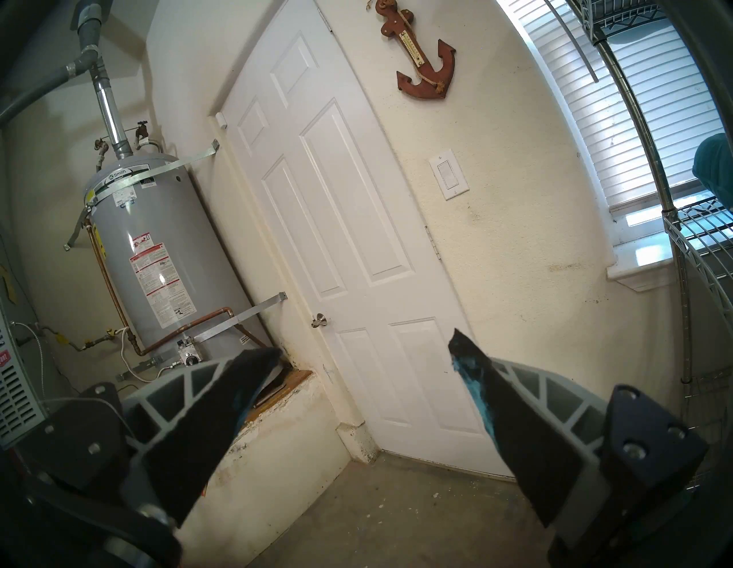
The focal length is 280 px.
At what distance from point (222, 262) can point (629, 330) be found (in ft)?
5.787

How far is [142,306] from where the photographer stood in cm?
123.9

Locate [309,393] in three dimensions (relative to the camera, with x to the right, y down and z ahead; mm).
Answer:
(-292, 633, 1473)

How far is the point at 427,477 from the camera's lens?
122.0 cm

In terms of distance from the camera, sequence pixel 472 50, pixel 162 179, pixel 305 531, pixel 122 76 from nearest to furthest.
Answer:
pixel 472 50 → pixel 305 531 → pixel 162 179 → pixel 122 76

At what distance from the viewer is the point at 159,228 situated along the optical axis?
128.8 centimetres

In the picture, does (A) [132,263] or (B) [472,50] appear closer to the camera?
(B) [472,50]

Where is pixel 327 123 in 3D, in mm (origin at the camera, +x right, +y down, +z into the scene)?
(-121, -525, 921)

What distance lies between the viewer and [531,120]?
52.9 cm

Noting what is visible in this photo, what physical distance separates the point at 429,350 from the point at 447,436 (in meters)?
0.442

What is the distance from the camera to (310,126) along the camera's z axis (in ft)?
3.206

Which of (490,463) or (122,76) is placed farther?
(122,76)

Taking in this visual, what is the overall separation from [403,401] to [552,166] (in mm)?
1065

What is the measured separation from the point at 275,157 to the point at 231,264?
823 millimetres

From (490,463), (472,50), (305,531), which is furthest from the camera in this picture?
(305,531)

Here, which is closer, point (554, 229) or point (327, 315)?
point (554, 229)

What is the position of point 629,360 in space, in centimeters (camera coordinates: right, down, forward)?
(63.3, 19.9, 54.4)

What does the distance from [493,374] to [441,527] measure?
4.344 feet

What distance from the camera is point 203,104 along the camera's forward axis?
1.301m

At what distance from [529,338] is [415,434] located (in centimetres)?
82.3

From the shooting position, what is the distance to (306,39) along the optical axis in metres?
0.834

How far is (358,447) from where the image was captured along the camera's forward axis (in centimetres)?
147.4

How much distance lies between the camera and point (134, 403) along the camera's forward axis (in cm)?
6.1
